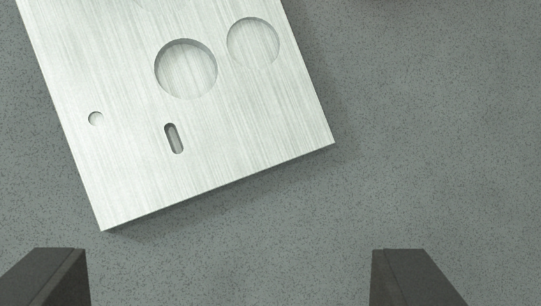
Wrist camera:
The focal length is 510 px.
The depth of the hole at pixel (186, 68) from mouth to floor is 0.012 m.
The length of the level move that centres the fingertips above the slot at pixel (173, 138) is 0.067 m.
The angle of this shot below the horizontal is 74 deg.
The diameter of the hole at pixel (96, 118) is 0.010 m.
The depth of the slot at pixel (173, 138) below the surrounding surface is 0.014 m.
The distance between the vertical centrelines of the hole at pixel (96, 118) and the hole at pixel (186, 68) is 0.066 m.
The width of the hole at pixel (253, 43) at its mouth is 0.037 m.
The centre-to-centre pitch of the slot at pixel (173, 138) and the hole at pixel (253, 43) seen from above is 0.085 m.
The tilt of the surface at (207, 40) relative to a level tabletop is 0 deg.
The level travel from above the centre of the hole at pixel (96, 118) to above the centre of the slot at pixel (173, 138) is 0.049 m.
